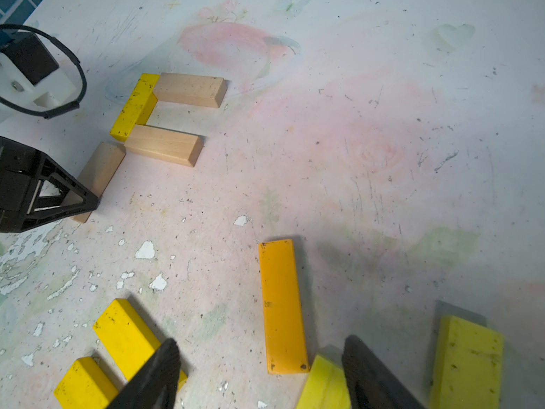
> Depth to the point at (292,101), please.
a) 12 cm
b) 27 cm
c) 60 cm
d) 6 cm
b) 27 cm
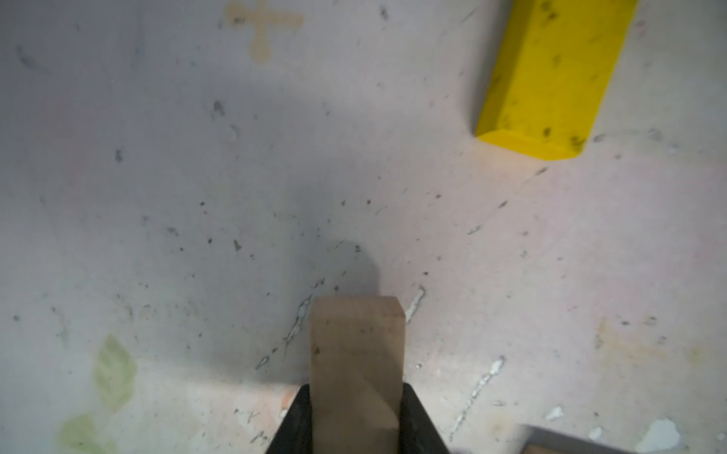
> Depth to the point at (322,101), please.
a) 28 cm
b) 8 cm
c) 15 cm
b) 8 cm
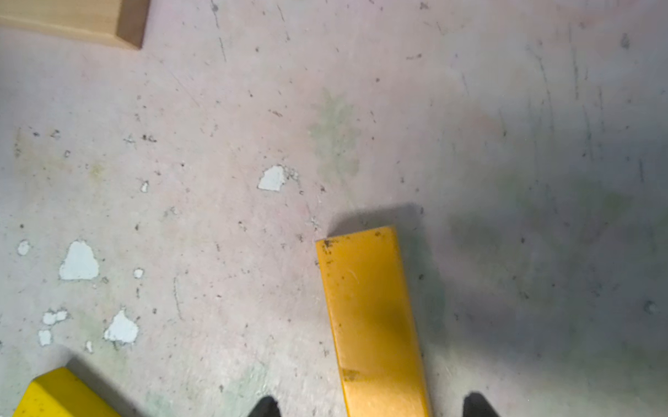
> Depth to the orange block at (375,360), please.
a) 9 cm
b) 13 cm
b) 13 cm
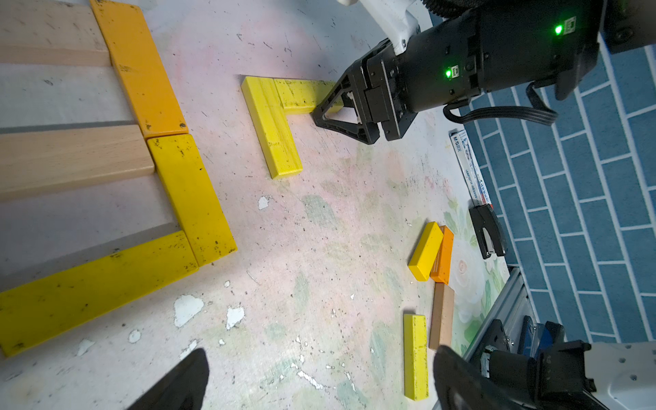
> Depth to the white packet at (469,170), please.
a) 48 cm
b) 84 cm
a) 48 cm
